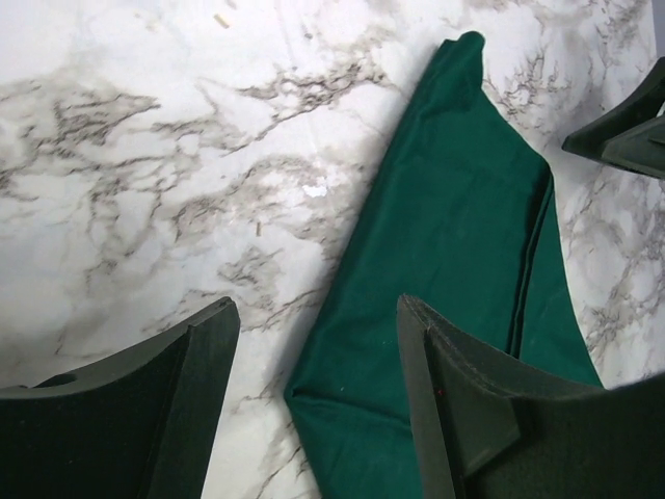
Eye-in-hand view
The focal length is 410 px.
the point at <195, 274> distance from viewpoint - 18.8 centimetres
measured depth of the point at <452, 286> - 28.9 centimetres
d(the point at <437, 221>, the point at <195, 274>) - 16.6 centimetres
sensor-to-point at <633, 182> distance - 50.1 centimetres
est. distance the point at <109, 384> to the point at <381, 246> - 19.2 centimetres
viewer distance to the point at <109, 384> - 6.9 centimetres
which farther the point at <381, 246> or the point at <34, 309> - the point at <381, 246>
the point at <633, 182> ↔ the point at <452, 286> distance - 37.5 centimetres
